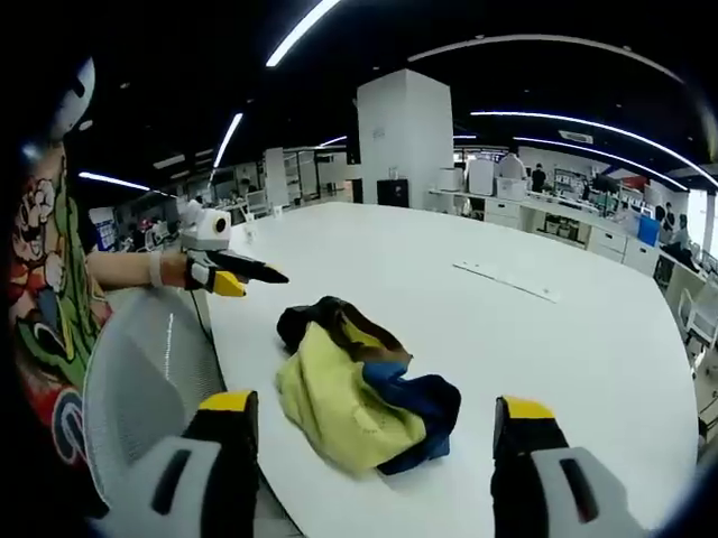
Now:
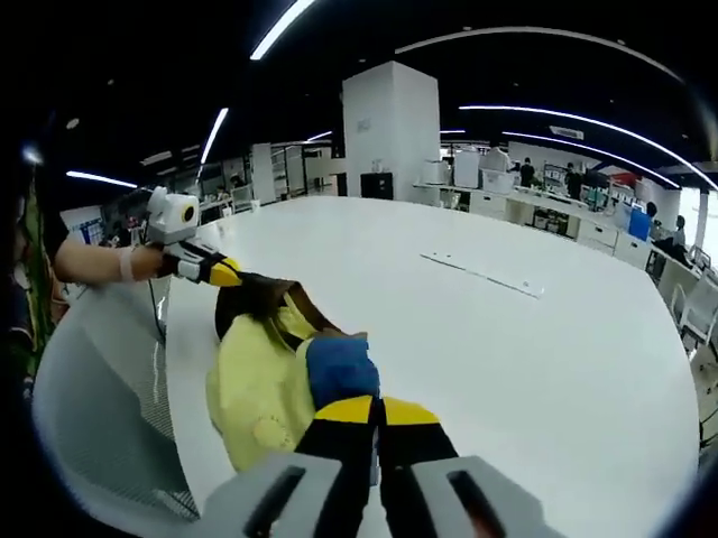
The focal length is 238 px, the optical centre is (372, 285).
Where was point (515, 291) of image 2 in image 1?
[537, 298]
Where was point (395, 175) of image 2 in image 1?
[410, 181]
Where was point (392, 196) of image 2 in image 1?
[407, 203]
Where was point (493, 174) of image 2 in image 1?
[507, 181]
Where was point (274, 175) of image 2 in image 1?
[287, 179]
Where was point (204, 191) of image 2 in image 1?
[217, 194]
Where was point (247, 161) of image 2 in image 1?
[260, 166]
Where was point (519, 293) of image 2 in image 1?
[541, 299]
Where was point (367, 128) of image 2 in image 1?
[382, 135]
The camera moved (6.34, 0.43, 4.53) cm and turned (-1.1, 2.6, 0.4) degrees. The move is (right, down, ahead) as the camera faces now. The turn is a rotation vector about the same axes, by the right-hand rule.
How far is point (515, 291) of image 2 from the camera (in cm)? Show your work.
Match in image 1: (537, 298)
Lens distortion: too large to triangulate
Depth by eye ≈ 39.4 cm
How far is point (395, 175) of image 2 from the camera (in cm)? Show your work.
Match in image 1: (410, 181)
Lens distortion: too large to triangulate
Depth by eye ≈ 260.1 cm
